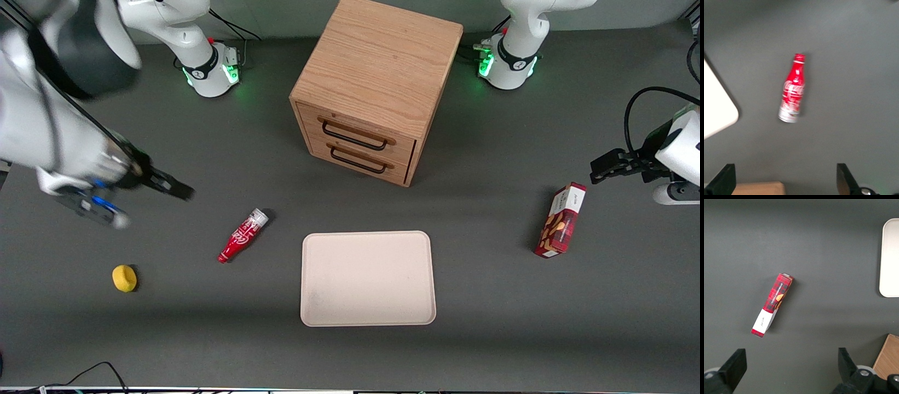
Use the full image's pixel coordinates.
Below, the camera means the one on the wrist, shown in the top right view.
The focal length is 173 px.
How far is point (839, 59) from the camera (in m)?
0.486
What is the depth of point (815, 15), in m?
0.455
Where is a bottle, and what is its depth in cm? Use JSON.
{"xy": [793, 89], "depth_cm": 46.3}
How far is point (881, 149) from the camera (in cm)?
56.1
